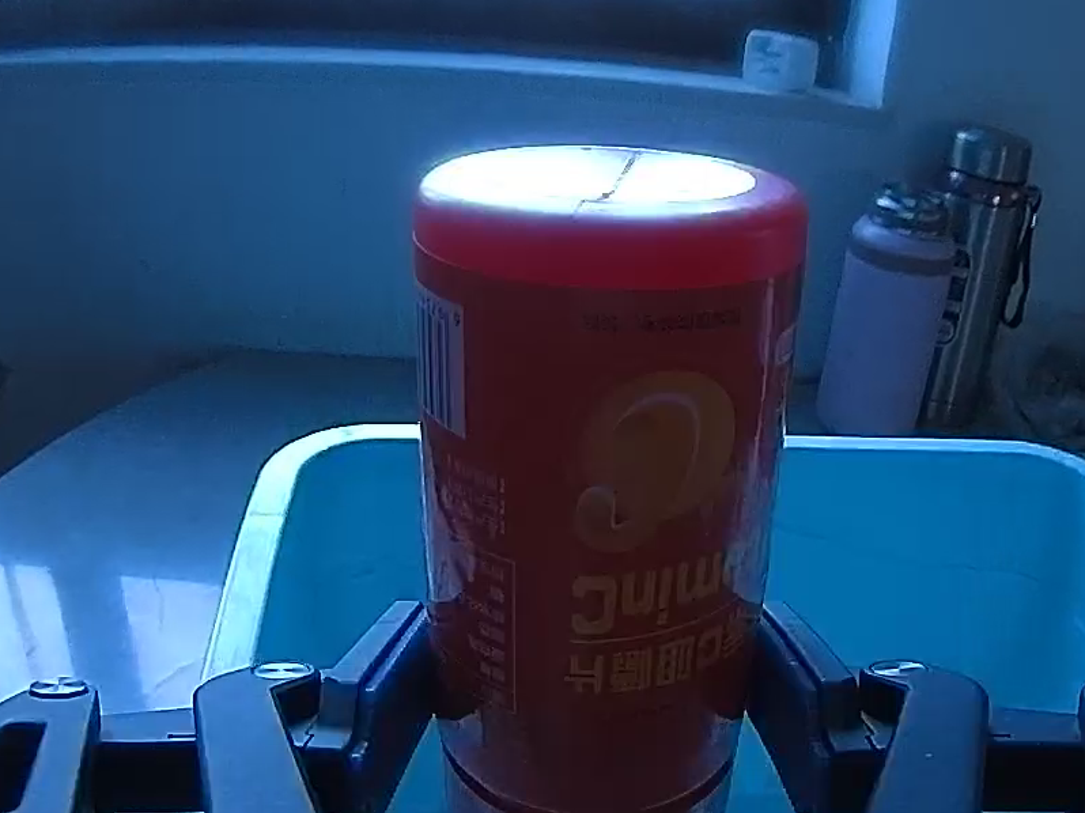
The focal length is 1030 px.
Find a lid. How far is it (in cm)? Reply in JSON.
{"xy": [563, 216], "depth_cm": 9.5}
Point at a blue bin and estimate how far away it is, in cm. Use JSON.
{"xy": [1009, 566], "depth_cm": 38.3}
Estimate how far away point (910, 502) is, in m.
0.374
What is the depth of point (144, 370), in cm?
78.2
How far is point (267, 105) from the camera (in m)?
0.713
